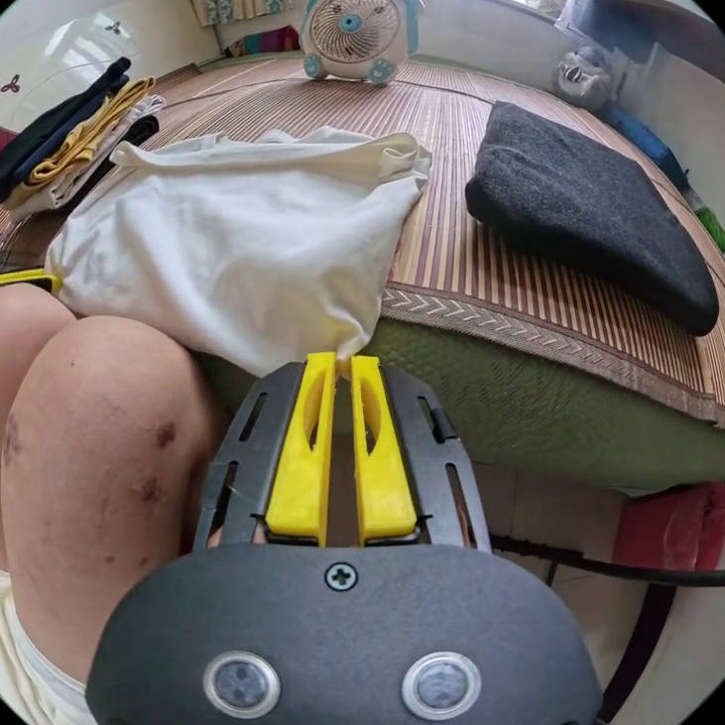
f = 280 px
[INFO] nearer of the spot at (540, 572) and the spot at (183, 197): The spot at (183, 197)
[INFO] range to the spot at (400, 263): 21.0 cm
[INFO] the spot at (530, 290) depth (from camera): 19.6 cm
[INFO] distance the spot at (450, 350) to the spot at (400, 263): 8.0 cm
[INFO] Euclidean distance the spot at (555, 203) to the spot at (540, 572): 79.1 cm
